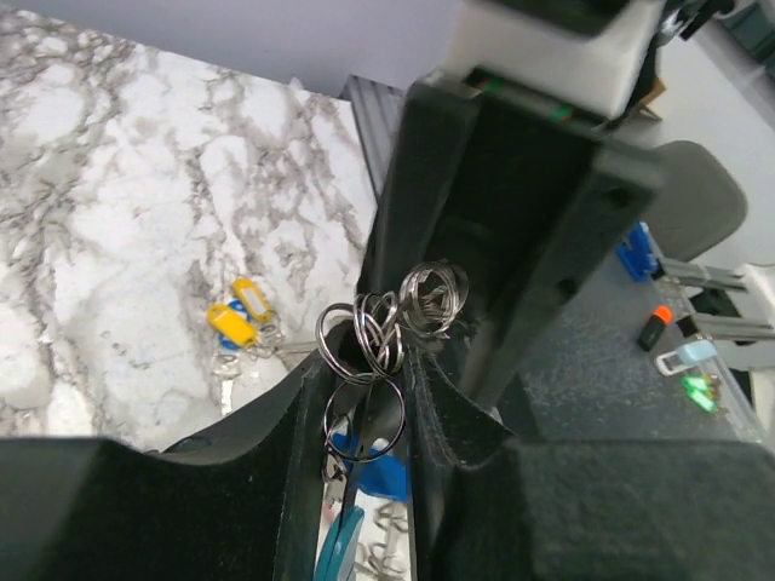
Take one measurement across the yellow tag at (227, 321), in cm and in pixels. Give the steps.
Physical size ≈ 4.8 cm
Edge pixels: (211, 306), (251, 343)
Size in pixels = √((251 - 211)² + (343 - 306)²) = 54 px
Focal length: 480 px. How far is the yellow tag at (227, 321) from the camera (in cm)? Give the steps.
Depth = focal length × physical size / size in pixels = 480 × 4.8 / 54 = 42.7 cm
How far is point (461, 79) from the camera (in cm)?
13.9
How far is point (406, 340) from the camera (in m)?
0.16
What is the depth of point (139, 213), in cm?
42.3
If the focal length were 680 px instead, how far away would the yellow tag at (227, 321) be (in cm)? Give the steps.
Depth = focal length × physical size / size in pixels = 680 × 4.8 / 54 = 60.4 cm
